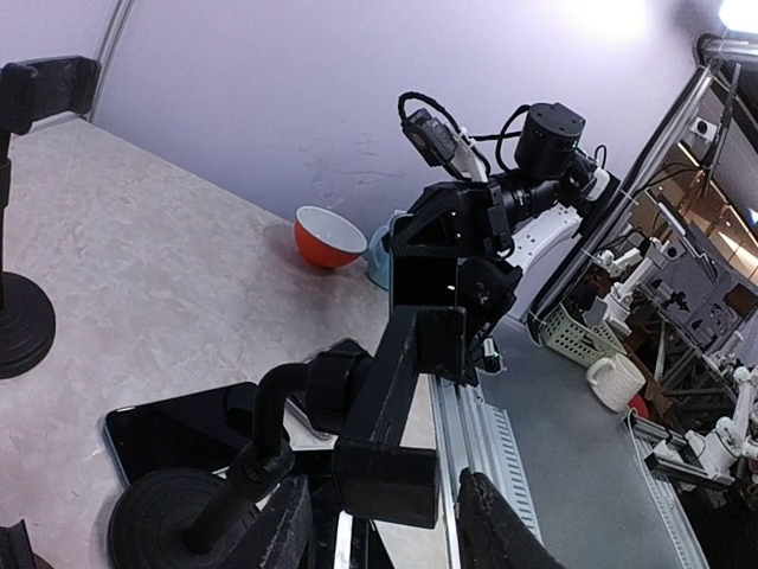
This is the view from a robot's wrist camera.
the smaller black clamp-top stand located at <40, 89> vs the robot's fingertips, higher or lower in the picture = higher
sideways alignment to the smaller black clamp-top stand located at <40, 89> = left 18.5 centimeters
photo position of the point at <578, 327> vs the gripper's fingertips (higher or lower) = higher
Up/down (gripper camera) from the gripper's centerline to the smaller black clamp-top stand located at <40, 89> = up
